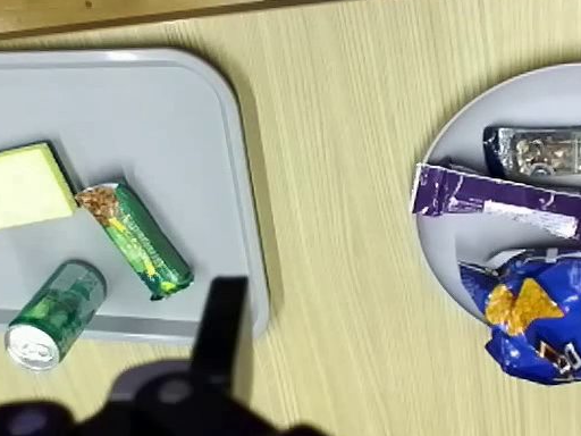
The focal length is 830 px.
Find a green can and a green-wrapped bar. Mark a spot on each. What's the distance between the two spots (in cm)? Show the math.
Green can: pixel (56, 311), depth: about 75.3 cm
Green-wrapped bar: pixel (136, 236), depth: about 75.0 cm
Gap in the image plane: about 10.1 cm
Depth gap = 75.3 - 75.0 = 0.3 cm
Distance = sqrt(gap in the image plane^2 + depth gap^2) = sqrt(10.1^2 + 0.3^2) = 10.1 cm
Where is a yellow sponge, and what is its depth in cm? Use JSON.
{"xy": [13, 187], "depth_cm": 76.1}
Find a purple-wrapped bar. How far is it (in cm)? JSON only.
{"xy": [512, 200], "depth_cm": 63.8}
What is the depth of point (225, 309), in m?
0.142
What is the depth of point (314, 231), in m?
0.736
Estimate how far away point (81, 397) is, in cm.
92.2
